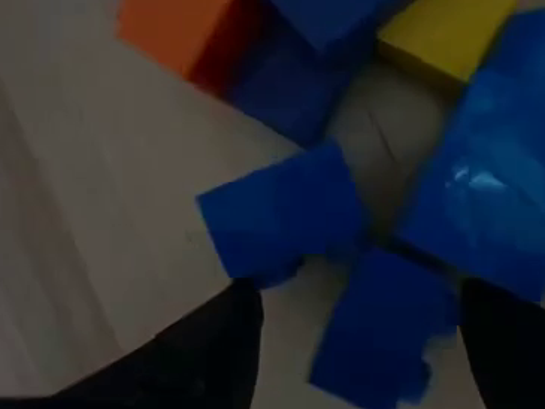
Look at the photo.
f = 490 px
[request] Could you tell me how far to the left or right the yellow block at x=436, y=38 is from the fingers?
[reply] 1.4 cm to the right
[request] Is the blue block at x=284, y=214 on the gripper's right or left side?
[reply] left
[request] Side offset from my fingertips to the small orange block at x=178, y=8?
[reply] 4.2 cm to the left
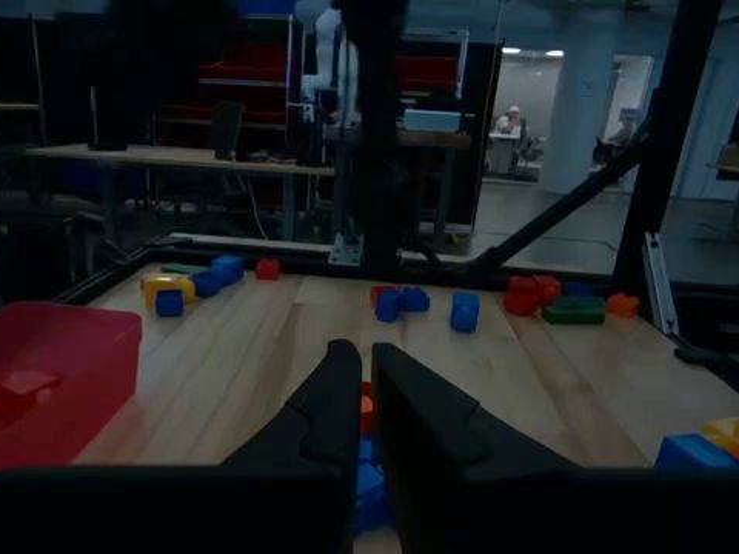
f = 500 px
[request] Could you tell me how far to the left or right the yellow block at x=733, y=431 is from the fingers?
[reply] 30.5 cm to the right
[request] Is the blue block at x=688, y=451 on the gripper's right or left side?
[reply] right
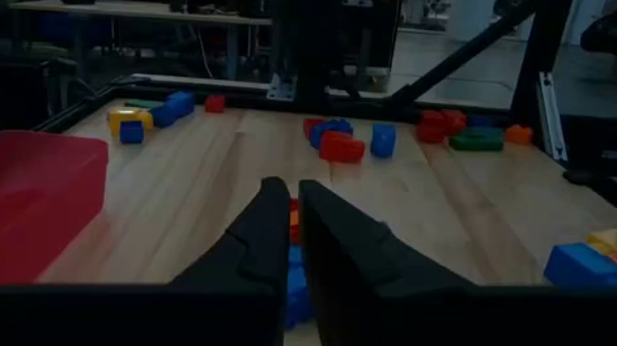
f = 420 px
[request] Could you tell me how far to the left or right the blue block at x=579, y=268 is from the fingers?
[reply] 24.9 cm to the right
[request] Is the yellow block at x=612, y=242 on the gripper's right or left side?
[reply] right
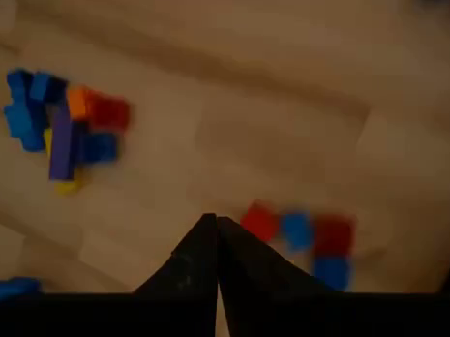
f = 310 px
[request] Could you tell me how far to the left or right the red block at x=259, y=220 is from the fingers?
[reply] 5.7 cm to the right
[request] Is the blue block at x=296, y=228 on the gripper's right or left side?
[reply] right
